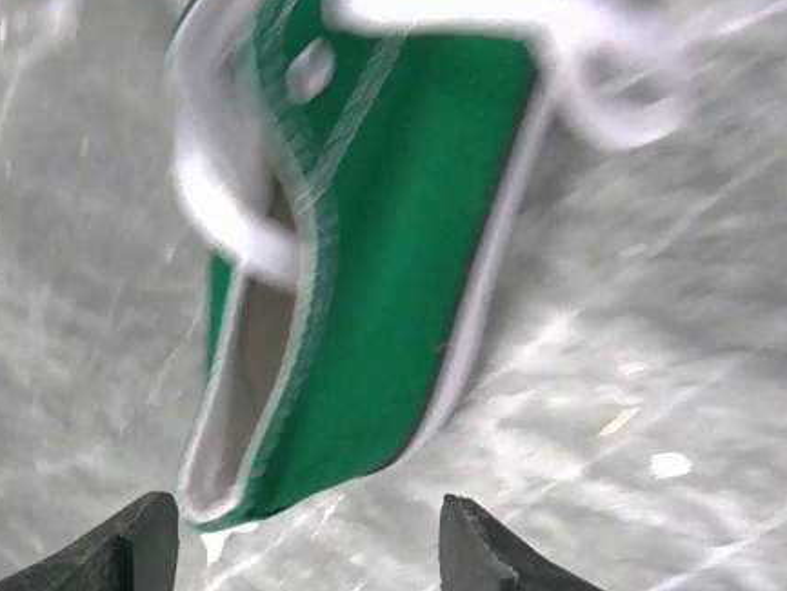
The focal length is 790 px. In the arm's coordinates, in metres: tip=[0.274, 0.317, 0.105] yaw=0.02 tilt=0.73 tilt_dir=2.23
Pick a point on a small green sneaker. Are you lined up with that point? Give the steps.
Small green sneaker: at (373, 91)
Going straight down, the gripper lands at: (448, 409)
Offset right in the image ≈ -0.007 m
Offset up in the image ≈ 0.077 m
Image right, in the arm's axes = (cos(yaw), sin(yaw)) = (cos(0.02), sin(0.02)) = (1.000, 0.020)
Image up, in the arm's axes = (-sin(yaw), cos(yaw)) = (-0.020, 1.000)
Move = offset right · image right + offset up · image up = -0.007 · (1.000, 0.020) + 0.077 · (-0.020, 1.000) = (-0.009, 0.077) m
Goal = tip + move = (0.274, 0.317) + (-0.009, 0.077) = (0.265, 0.394) m
Distance to move = √((-0.009)² + 0.077²) = 0.078 m
Lined up (within 0.02 m)? 0.078 ≥ 0.02, so no
